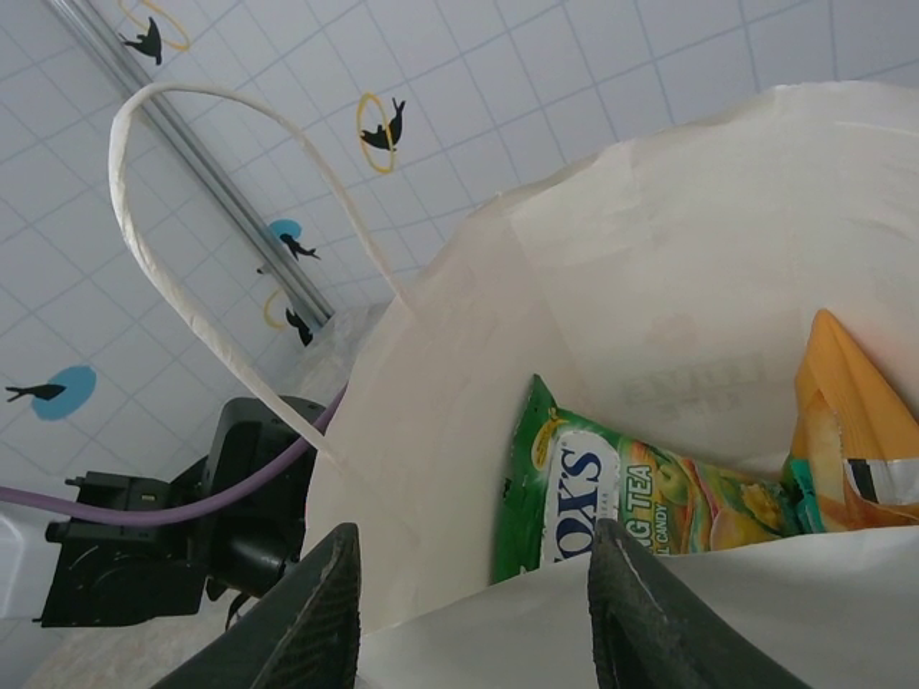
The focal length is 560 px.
To line up with the gripper, the paper bag at (655,279) should be shifted sideways, as seen in the image, to the left.
The translation of the paper bag at (655,279) that puts it where the green packet at (579,474) is, in camera coordinates, is 34 mm left, 91 mm down and 5 mm forward.
